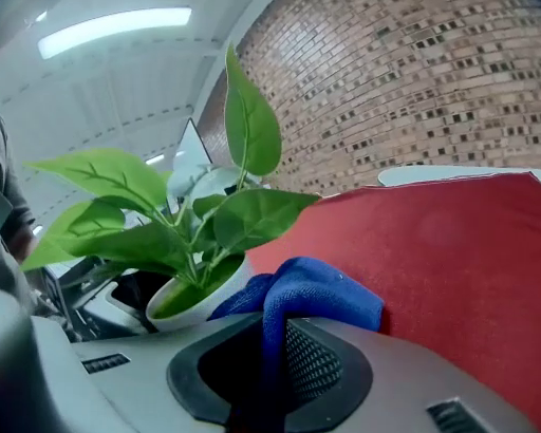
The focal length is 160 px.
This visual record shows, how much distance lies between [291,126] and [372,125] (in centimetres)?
88.0

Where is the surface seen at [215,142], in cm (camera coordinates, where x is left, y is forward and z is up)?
(112.0, 306.3, 153.1)

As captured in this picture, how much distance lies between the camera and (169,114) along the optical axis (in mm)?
3050

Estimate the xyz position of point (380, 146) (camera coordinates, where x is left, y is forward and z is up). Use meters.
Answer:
(-0.920, 1.151, 0.614)

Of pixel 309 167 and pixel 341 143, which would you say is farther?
pixel 309 167

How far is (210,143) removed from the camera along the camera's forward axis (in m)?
3.22

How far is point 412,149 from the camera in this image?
97.2 cm

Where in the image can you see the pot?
[203, 303]

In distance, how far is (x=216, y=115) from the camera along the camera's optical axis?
8.640 ft

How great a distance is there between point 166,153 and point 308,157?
5285 millimetres

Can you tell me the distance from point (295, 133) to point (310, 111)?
0.31 meters

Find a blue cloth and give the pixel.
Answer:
(308, 288)

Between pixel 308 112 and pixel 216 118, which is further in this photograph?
pixel 216 118

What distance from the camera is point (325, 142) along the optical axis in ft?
4.96

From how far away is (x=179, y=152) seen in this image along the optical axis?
206.0 cm

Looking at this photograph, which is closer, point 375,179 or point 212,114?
point 375,179

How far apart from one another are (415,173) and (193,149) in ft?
7.05

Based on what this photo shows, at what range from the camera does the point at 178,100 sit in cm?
285.0

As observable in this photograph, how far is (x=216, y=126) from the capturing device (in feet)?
9.13
